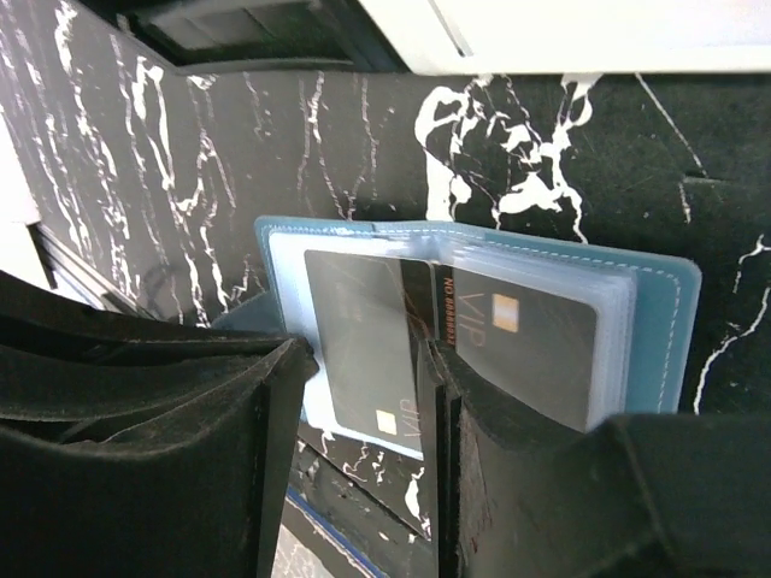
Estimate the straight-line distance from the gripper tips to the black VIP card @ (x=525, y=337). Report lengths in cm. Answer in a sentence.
It's 5.0 centimetres.
